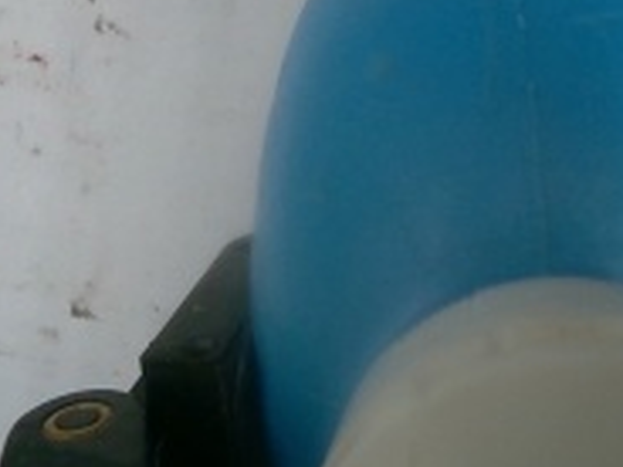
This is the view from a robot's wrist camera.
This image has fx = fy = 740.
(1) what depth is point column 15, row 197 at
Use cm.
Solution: 24.8 centimeters
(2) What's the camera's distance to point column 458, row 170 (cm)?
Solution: 7.1 centimeters
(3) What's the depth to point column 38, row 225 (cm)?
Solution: 24.8 centimeters
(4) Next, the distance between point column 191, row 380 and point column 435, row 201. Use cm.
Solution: 3.1 centimeters
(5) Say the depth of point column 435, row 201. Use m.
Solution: 0.071 meters
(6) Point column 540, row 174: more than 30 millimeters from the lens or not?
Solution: Yes
